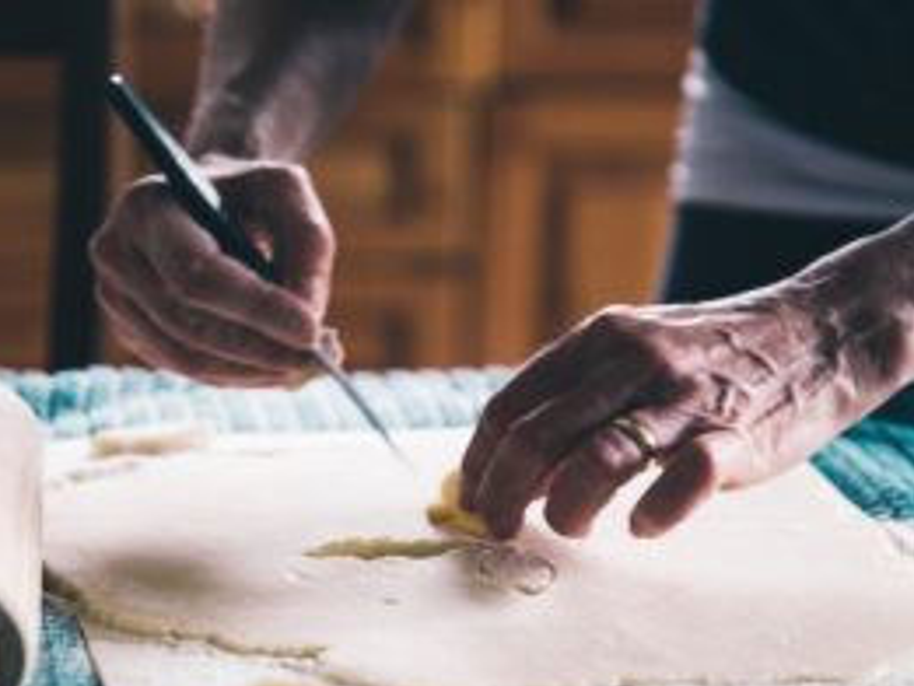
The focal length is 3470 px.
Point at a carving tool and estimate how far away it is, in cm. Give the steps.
Location: (225, 229)
Edge pixels: (110, 78), (411, 467)
Size in the image = √((411 - 110)² + (467 - 78)²) = 492 px
Physical size ≈ 20.8 cm
Depth = focal length × physical size / size in the image = 3470 × 20.8 / 492 = 146.7 cm
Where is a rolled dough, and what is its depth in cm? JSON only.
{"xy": [446, 607], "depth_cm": 132.0}
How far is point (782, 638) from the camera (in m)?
1.301
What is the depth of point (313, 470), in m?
1.491
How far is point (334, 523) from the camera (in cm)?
141.7
